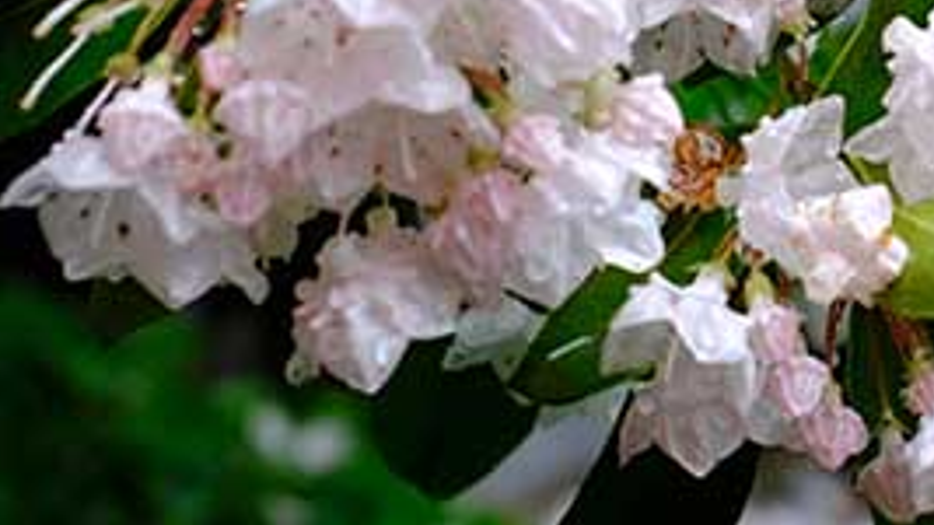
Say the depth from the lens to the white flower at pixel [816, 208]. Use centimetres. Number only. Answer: 62.1
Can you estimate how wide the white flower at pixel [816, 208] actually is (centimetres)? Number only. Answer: 2.0
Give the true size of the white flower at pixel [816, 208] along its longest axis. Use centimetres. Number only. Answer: 2.9
